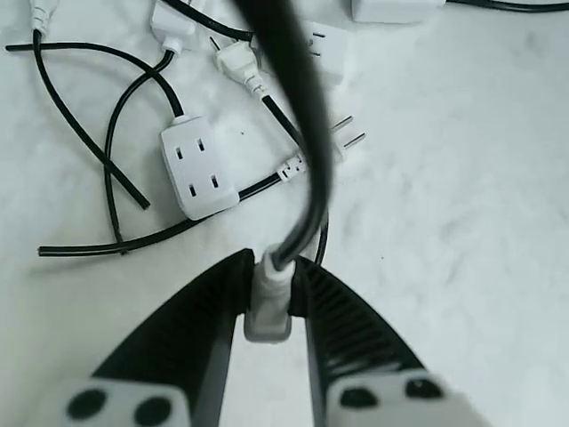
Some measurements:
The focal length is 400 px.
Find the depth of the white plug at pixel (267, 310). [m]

0.127 meters

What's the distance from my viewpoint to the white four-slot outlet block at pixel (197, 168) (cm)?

20.9 centimeters

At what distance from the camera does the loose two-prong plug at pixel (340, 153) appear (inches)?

8.7 inches

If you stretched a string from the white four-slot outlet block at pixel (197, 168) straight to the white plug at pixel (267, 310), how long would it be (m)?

0.105 meters

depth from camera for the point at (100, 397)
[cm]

7.2 centimeters

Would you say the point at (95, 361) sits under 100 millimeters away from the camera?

nope

